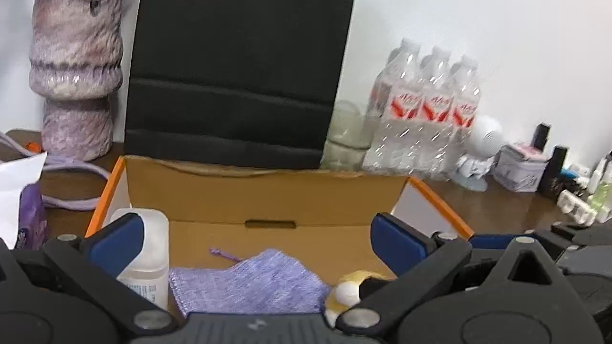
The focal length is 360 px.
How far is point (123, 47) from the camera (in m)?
0.475
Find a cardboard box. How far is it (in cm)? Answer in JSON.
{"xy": [311, 215], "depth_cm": 38.9}
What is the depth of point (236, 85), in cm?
42.1
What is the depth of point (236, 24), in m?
0.400
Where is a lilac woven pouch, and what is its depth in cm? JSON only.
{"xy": [272, 282], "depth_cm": 28.5}
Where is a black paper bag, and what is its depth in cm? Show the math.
Position in the image: (242, 26)
Edges: (135, 33), (340, 66)
Span in the image = √((340 − 135)² + (66 − 33)²) = 208 px
Physical span ≈ 24.5 cm
Depth = focal length × physical span ÷ span in the image = 360 × 24.5 ÷ 208 = 42.4 cm
